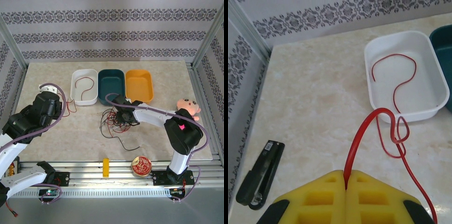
Prompt: Need depth of the white oblong plastic tray at pixel (427, 89) from the camera. Answer in a sentence.
Response: Seen from the camera, the white oblong plastic tray at pixel (427, 89) lies at a depth of 45.0 centimeters.

Prompt: What depth does the camera see the point at (324, 81) at? Answer in a sentence.
Response: Seen from the camera, the point at (324, 81) lies at a depth of 54.7 centimeters.

Prompt: what is distance of the point at (263, 191) to the camera
Answer in a sentence.
Response: Along the camera's viewing axis, the point at (263, 191) is 41.4 centimeters out.

Prompt: How much distance separates the camera from the point at (347, 21)? Answer in a sentence.
Response: From where the picture was taken, the point at (347, 21) is about 60.3 centimeters away.

Prompt: Tell me how far into the scene the point at (307, 67) sits, measured from the camera. Answer in a sentence.
Response: The distance between the camera and the point at (307, 67) comes out to 59.2 centimeters.

